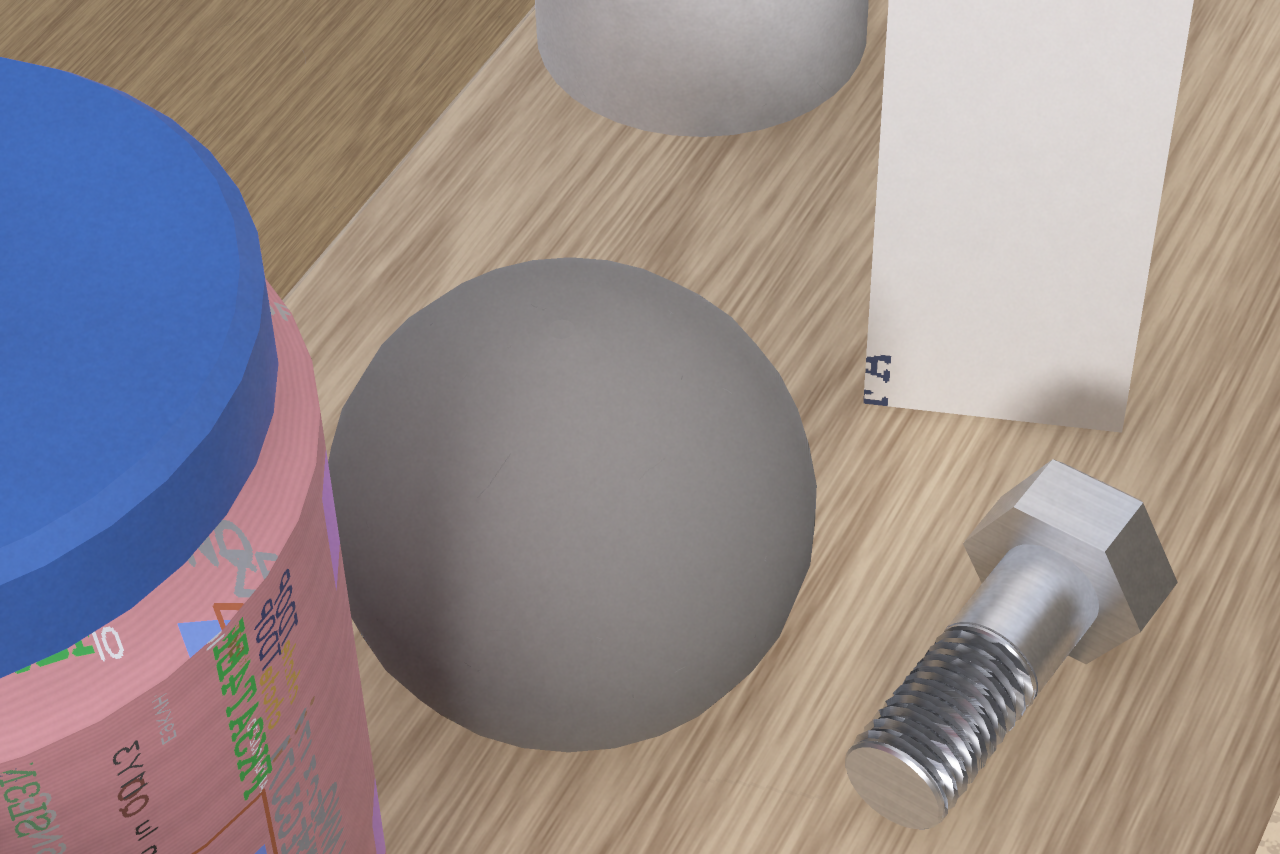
The estimated depth of the bolt at pixel (x=1012, y=636) from the camera is 367 millimeters.
The ball at pixel (x=571, y=504) sits 334 millimeters from the camera.
Along the camera's viewing axis, pixel (x=266, y=473) is 251 millimeters out.
